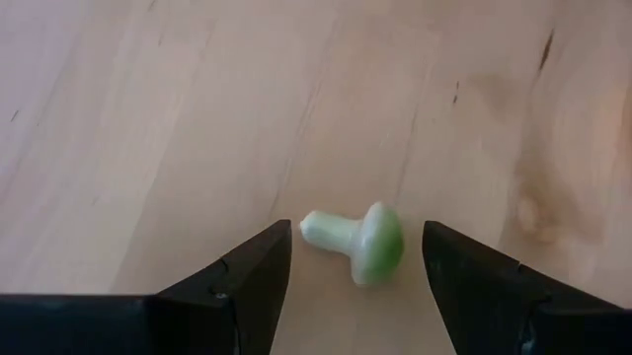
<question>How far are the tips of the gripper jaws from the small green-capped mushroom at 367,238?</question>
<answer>0.7 centimetres</answer>
